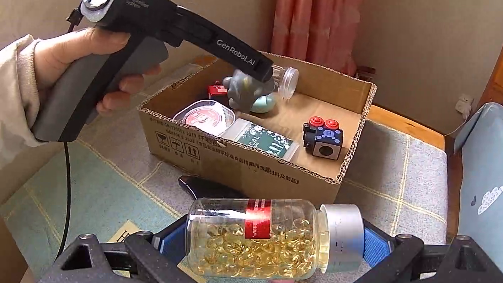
Between the cardboard box and the red label @ (257, 220), the nearer to the camera turns out to be the red label.
In reality, the red label @ (257, 220) is 1.1 centimeters wide.
In the real scene, the red label @ (257, 220) and the cardboard box @ (326, 93) are separated by 37.5 centimeters, point to point.
